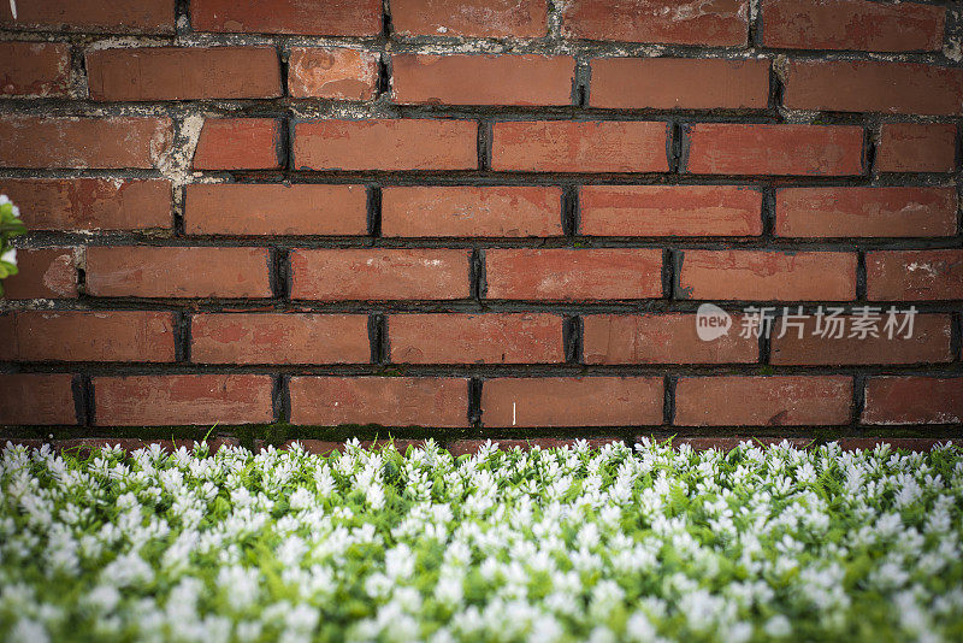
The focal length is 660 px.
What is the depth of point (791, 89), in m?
0.761
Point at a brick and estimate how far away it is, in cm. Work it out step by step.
Position in the image: (183, 74)
Opposite edges: (87, 74), (279, 71)
Size in pixels = sqrt((279 - 87)**2 + (74 - 71)**2) = 192 px
Actual size ~ 21.5 cm
Depth = focal length * actual size / size in pixels = 660 * 21.5 / 192 = 73.9 cm
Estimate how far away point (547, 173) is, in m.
0.761
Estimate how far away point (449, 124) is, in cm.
75.0
